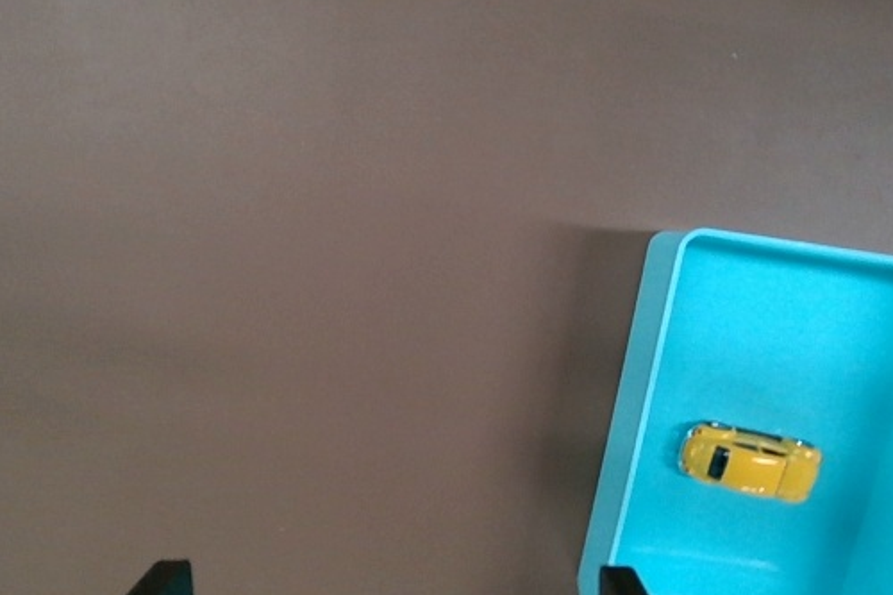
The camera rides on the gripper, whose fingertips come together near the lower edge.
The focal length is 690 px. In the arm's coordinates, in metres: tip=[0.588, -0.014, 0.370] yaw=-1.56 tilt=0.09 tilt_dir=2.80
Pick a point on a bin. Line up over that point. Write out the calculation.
Bin: at (640, 419)
Going straight down, the gripper lands at: (442, 312)
Gap right in the image ≈ 0.128 m
Gap up in the image ≈ -0.052 m
Image right, in the arm's axes = (cos(yaw), sin(yaw)) = (cos(-1.56), sin(-1.56)) = (0.011, -1.000)
Image up, in the arm's axes = (-sin(yaw), cos(yaw)) = (1.000, 0.011)
Move = gap right * image right + gap up * image up = 0.128 * (0.011, -1.000) + (-0.052) * (1.000, 0.011) = (-0.051, -0.129) m
Goal = tip + move = (0.588, -0.014) + (-0.051, -0.129) = (0.537, -0.143) m
Length of the move = sqrt((-0.051)^2 + (-0.129)^2) = 0.139 m
Lined up to begin with (within 0.02 m)? 0.139 >= 0.02, so no
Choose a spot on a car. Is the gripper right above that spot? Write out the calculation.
Car: at (749, 461)
Going straight down, the gripper lands at: (442, 312)
Gap right in the image ≈ 0.228 m
Gap up in the image ≈ -0.109 m
Image right, in the arm's axes = (cos(yaw), sin(yaw)) = (cos(-1.56), sin(-1.56)) = (0.011, -1.000)
Image up, in the arm's axes = (-sin(yaw), cos(yaw)) = (1.000, 0.011)
Move = gap right * image right + gap up * image up = 0.228 * (0.011, -1.000) + (-0.109) * (1.000, 0.011) = (-0.106, -0.229) m
Goal = tip + move = (0.588, -0.014) + (-0.106, -0.229) = (0.482, -0.243) m
Length of the move = sqrt((-0.106)^2 + (-0.229)^2) = 0.252 m
Lined up (within 0.02 m)? 0.252 >= 0.02, so no
